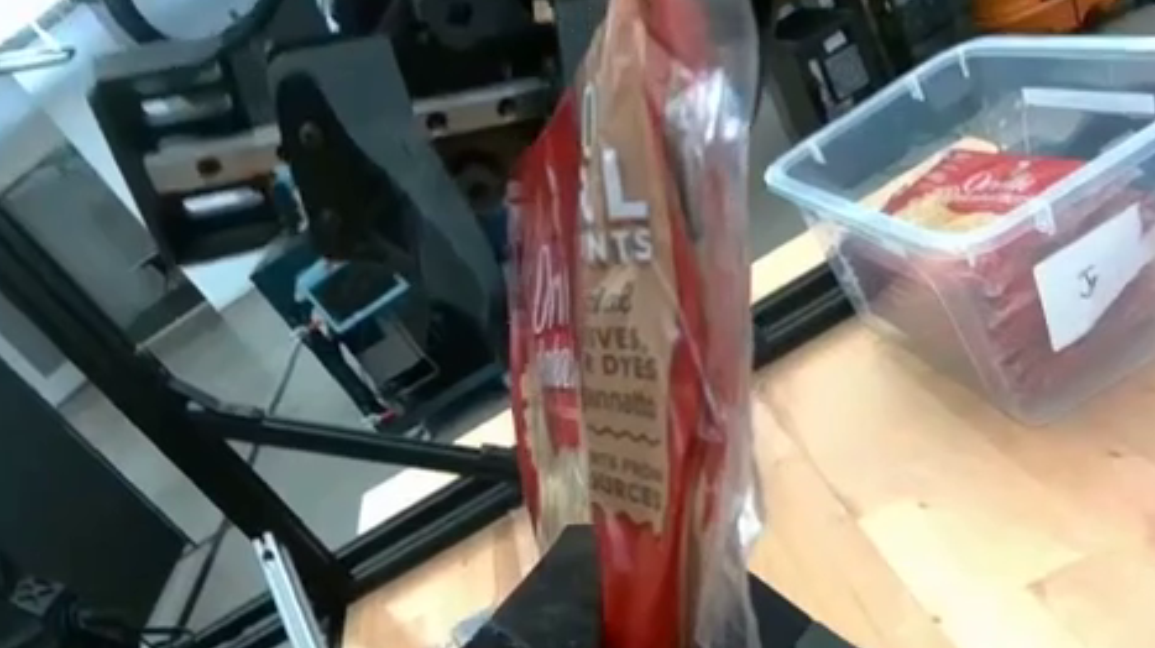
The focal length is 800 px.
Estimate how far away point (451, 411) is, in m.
2.96
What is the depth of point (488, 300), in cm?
16.4
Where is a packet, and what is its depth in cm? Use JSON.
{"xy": [626, 278], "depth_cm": 7.7}
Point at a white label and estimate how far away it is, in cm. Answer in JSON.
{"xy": [1084, 275], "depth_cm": 42.2}
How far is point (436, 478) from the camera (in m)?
0.83
